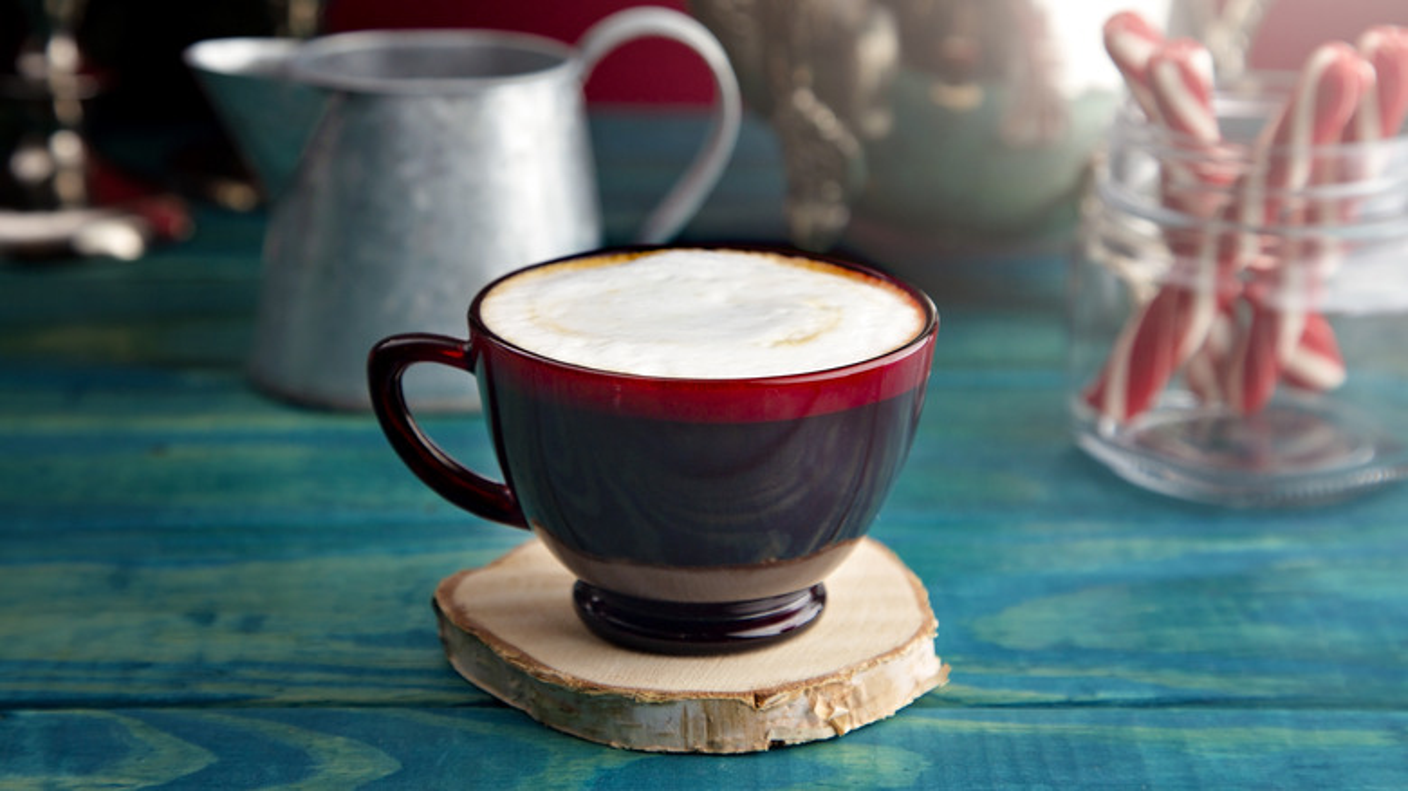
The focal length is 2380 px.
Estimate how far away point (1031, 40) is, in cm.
72.3
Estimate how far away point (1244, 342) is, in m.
0.662
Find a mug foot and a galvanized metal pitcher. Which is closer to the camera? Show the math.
Mug foot: at (695, 620), depth ≈ 52.4 cm
Galvanized metal pitcher: at (425, 181), depth ≈ 68.1 cm
Comparison: 52.4 < 68.1
Closer to the camera: mug foot
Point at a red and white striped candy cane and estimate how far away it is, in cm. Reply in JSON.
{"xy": [1190, 251], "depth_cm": 65.4}
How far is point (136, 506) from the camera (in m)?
0.629
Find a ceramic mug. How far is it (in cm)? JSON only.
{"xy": [677, 468], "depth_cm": 49.4}
